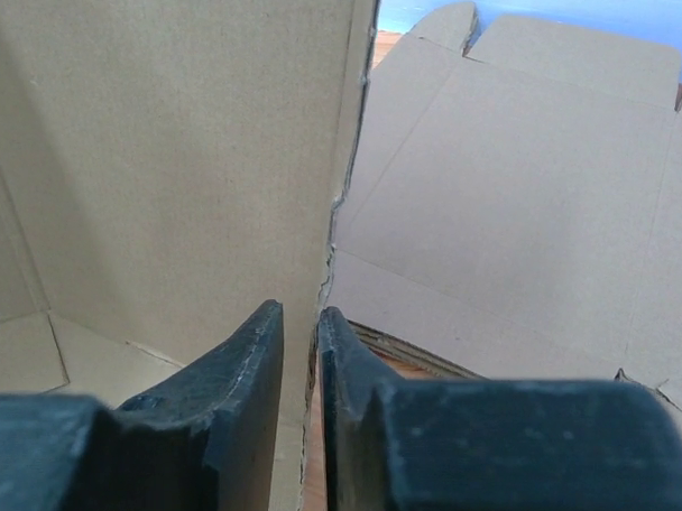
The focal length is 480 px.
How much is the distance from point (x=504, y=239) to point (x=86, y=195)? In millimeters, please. It's about 255 mm.
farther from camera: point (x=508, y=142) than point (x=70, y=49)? yes
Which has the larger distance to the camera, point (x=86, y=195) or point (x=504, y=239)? It's point (x=504, y=239).
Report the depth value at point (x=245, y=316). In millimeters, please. 227 mm from the camera.
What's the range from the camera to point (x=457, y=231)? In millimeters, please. Point (x=457, y=231) sits about 333 mm away.
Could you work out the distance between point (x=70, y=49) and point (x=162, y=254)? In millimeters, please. About 93 mm apart.
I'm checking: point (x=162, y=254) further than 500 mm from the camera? no
